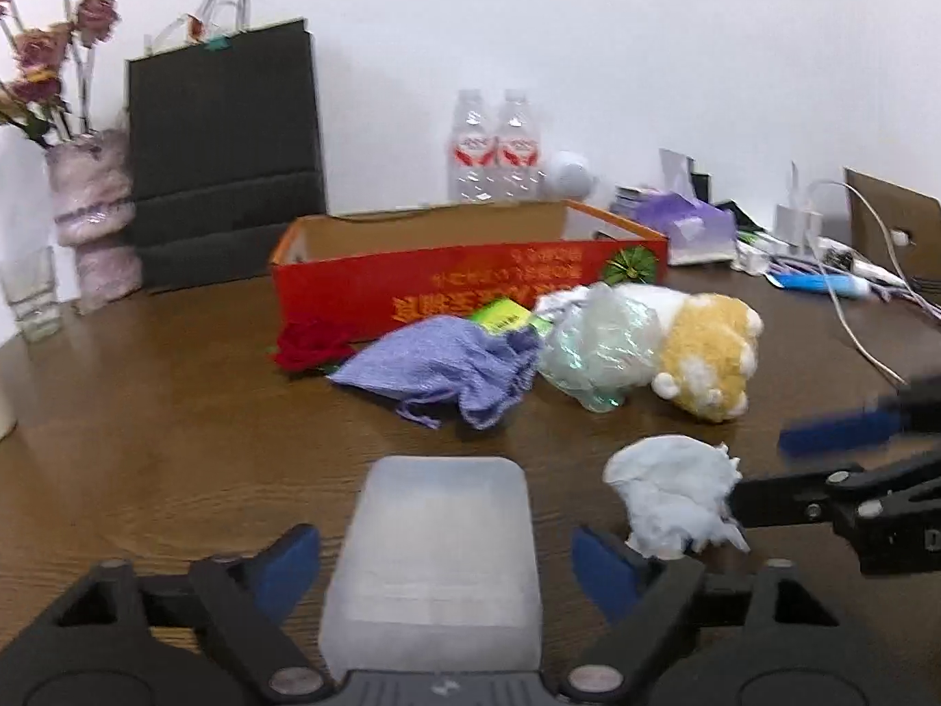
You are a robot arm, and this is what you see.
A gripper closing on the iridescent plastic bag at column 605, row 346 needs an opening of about 6.2 centimeters.
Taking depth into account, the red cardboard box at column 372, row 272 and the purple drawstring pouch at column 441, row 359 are 13.2 centimeters apart.
